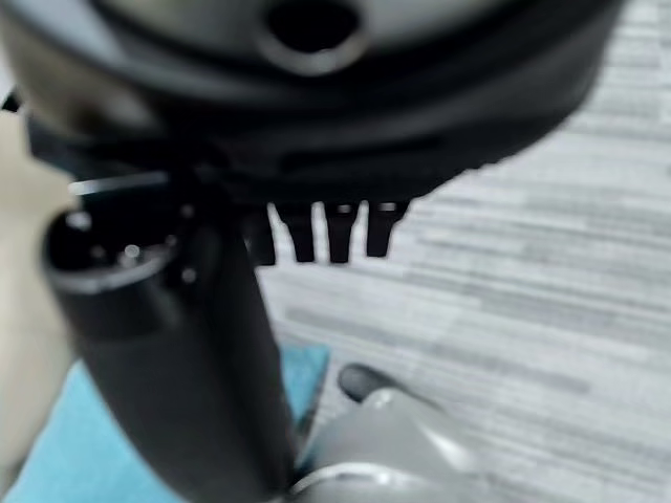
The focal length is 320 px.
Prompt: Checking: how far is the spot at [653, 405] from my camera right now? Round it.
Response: 18 inches.

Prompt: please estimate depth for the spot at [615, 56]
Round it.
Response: 24 inches.

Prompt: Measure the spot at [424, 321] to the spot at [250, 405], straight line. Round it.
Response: 21 inches.

